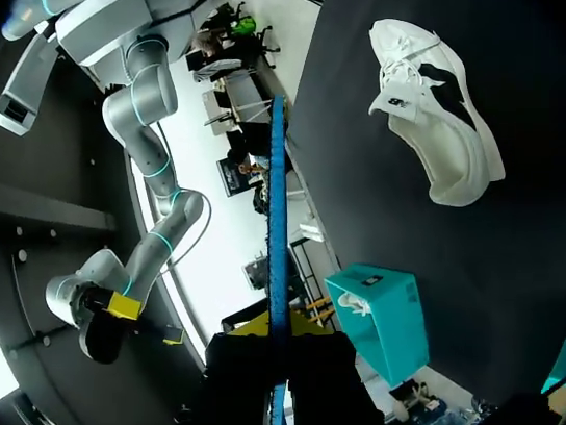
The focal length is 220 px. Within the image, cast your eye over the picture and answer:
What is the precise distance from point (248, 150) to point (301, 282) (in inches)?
70.83

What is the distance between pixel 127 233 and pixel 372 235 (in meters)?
3.395

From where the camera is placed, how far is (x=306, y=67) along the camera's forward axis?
1.846ft

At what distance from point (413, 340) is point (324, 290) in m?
2.955

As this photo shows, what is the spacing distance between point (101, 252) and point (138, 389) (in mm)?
3018

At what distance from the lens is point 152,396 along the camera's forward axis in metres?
1.836

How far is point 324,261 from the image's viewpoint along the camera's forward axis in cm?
326.4

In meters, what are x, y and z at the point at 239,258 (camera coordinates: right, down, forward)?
(-0.651, 0.693, 3.215)

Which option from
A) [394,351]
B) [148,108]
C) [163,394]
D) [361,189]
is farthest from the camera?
[163,394]

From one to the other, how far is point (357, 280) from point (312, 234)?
2.256 m

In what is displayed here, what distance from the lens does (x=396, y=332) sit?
41.9cm

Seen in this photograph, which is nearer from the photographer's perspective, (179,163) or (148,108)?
(148,108)

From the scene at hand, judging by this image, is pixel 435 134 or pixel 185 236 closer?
pixel 435 134

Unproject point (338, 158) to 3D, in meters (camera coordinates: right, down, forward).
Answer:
(0.167, -0.163, 0.637)

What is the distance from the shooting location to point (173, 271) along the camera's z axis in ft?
10.093

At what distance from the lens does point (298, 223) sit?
10.985 ft

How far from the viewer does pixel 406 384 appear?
5.811 ft

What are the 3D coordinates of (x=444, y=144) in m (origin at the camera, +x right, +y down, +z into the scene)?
(0.186, -0.083, 0.195)

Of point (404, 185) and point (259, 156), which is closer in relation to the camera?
point (404, 185)

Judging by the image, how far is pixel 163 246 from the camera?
1.808ft

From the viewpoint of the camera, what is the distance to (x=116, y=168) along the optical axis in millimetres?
2821

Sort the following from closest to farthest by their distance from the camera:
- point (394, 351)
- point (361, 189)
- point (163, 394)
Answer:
point (394, 351), point (361, 189), point (163, 394)

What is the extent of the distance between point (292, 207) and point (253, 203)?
23.93 inches
